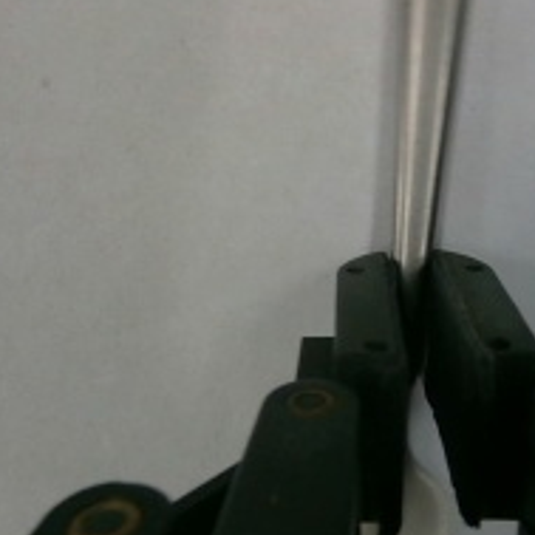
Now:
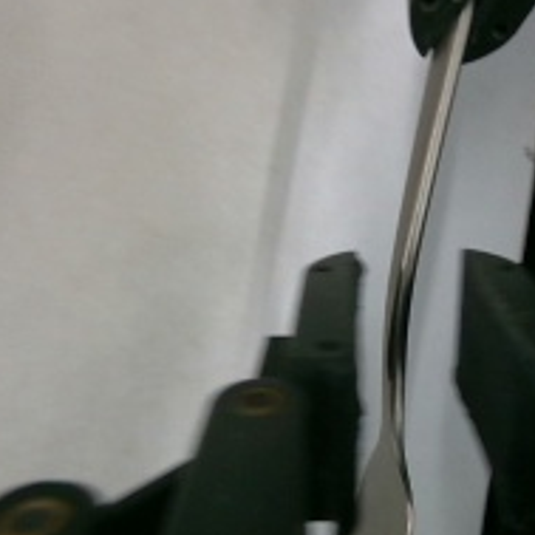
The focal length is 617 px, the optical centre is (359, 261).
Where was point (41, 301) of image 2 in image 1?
[208, 156]
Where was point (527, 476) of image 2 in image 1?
on the gripper
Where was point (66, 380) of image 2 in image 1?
[242, 259]
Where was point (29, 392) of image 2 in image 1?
[198, 271]
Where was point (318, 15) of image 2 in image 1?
out of view
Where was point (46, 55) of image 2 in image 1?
out of view
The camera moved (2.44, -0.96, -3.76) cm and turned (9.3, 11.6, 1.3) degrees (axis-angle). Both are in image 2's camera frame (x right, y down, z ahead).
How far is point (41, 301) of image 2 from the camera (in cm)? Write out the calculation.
In image 1: (208, 156)
Lens distortion: small
With the camera's turn undone = (208, 156) rotated by (-9.3, -11.6, -1.3) degrees = (68, 259)
Disparity in y = 259 - 301 = -42 px
Pixels from centre = 259 - 261 = -2 px
Depth = (focal length * move down - pixels from centre * move ahead) / disparity = (617 * (-0.96) - (-2) * (-3.76)) / (-42) = (-592.32 - 7.52) / (-42) = -599.84 / (-42) = 14.3 cm
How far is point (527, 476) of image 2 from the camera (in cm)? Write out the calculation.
In image 1: it moves with the camera, so can't triangulate
Depth ≈ 8.0 cm
